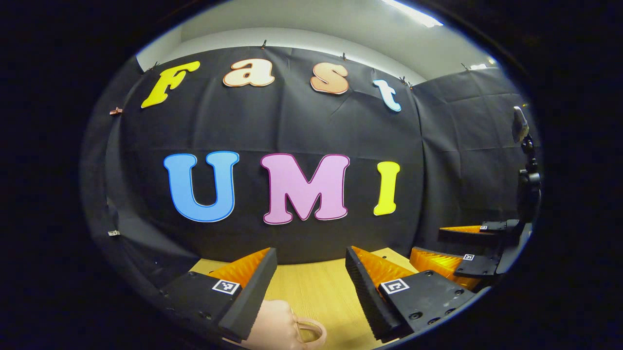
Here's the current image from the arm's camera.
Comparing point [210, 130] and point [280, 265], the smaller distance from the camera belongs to point [210, 130].
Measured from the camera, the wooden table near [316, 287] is 45.8 centimetres away.
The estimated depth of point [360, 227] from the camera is 73.7 centimetres.
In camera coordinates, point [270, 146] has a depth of 58.8 centimetres.
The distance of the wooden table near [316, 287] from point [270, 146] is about 64.4 centimetres.
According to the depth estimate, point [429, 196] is 88.1 centimetres from the camera.
